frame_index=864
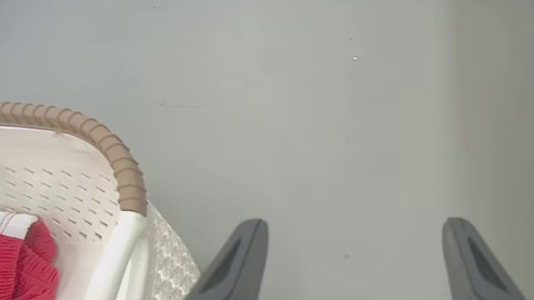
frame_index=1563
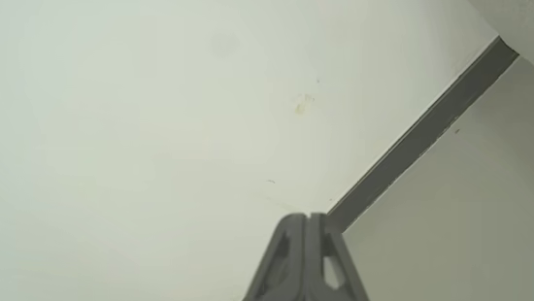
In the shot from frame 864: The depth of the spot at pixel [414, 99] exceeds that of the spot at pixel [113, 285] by 19.7cm.
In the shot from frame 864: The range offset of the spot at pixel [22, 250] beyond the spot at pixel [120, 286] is 14.8cm.
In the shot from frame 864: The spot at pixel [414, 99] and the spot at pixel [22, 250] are 33.0cm apart.
